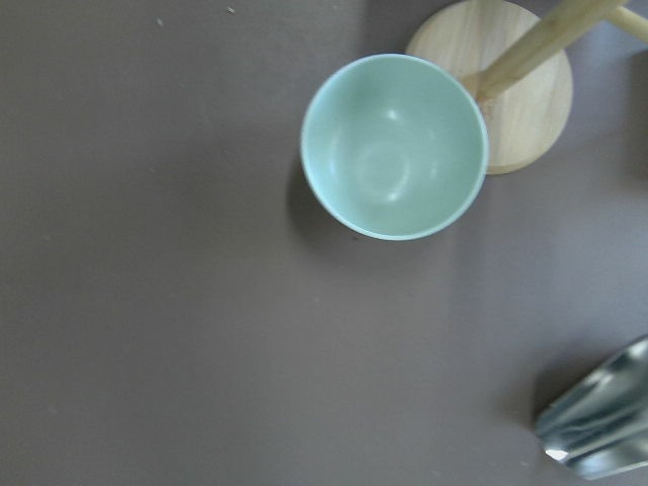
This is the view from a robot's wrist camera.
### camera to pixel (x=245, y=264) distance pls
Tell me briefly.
14.4 inches or so.

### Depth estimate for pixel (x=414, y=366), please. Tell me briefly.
Depth: 14.9 inches.

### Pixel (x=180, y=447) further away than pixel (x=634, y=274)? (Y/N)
N

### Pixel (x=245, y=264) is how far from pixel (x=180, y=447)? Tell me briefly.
About 5.7 inches, straight-line.

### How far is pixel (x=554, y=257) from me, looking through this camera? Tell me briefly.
Looks like 15.7 inches.

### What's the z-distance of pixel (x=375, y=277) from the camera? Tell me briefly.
14.9 inches.

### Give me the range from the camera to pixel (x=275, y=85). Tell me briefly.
Roughly 14.9 inches.

